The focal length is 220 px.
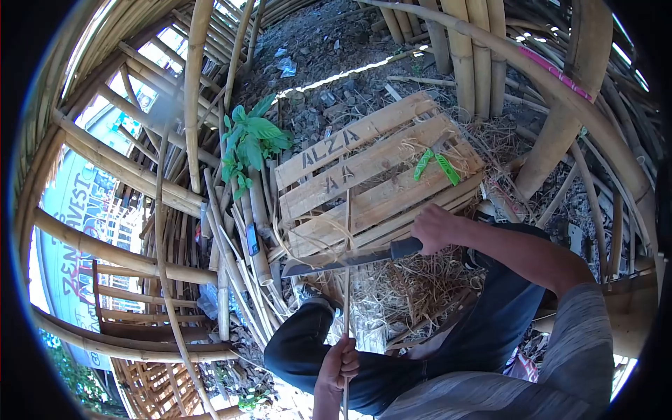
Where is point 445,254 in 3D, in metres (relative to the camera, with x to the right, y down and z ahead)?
(0.396, 0.188, 0.761)

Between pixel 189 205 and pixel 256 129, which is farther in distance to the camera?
pixel 189 205

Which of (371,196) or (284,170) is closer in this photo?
(371,196)

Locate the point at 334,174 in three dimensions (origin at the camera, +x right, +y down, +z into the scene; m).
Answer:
(-0.027, -0.095, 0.638)

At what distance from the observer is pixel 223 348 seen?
3.203ft

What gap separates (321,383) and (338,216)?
42.0cm

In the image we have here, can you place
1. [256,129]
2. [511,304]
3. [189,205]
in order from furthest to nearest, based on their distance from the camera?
1. [189,205]
2. [256,129]
3. [511,304]

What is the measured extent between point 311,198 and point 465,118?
82.6 centimetres

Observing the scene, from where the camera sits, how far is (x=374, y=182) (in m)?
0.97

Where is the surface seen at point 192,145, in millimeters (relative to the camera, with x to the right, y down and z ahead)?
(-747, -301, 840)

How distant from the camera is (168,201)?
1099 mm

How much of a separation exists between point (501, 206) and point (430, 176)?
43.6cm

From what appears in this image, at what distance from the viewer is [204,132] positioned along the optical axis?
1.66m

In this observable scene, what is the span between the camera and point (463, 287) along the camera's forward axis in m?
0.73

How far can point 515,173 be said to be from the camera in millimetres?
662

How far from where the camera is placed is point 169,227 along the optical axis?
1.19 metres

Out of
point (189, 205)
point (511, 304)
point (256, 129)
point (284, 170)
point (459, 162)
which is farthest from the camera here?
point (189, 205)

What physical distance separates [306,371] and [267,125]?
3.590ft

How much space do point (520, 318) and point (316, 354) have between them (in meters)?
0.46

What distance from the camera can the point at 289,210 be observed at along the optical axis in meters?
0.66

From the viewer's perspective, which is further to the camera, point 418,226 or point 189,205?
point 189,205

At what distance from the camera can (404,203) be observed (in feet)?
1.76

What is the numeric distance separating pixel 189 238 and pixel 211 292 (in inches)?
23.77
